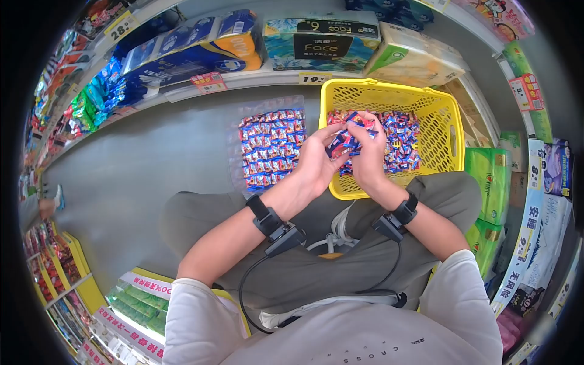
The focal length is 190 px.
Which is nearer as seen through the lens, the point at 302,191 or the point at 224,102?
the point at 302,191

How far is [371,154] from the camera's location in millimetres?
282

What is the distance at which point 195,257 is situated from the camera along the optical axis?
23.4 cm

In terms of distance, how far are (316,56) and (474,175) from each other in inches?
26.92

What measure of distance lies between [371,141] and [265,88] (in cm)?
45.9

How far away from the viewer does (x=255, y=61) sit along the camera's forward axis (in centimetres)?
43.3

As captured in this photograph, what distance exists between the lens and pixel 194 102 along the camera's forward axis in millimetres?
622

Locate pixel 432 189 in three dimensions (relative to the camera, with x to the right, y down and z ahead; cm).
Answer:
(28.8, -0.2, 34.1)

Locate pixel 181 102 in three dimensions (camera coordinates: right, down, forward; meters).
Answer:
(-0.526, -0.380, 0.623)

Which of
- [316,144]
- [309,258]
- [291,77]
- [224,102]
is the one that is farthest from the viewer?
[224,102]

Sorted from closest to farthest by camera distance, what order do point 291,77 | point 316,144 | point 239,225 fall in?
point 239,225 → point 316,144 → point 291,77

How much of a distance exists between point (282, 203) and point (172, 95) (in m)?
0.63

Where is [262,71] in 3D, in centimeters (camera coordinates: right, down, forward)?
(-12.4, -36.8, 48.8)

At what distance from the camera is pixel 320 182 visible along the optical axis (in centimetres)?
30.4

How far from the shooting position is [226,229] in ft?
0.84

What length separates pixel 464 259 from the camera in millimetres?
218

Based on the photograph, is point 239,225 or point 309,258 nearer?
point 239,225

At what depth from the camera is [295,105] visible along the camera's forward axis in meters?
0.60

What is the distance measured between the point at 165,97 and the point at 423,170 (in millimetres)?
1030

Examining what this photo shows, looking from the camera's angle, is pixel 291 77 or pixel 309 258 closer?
pixel 309 258

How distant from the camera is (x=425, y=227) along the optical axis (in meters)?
0.28

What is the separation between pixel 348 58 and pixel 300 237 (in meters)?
0.46

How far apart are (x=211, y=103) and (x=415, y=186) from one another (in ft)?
2.44
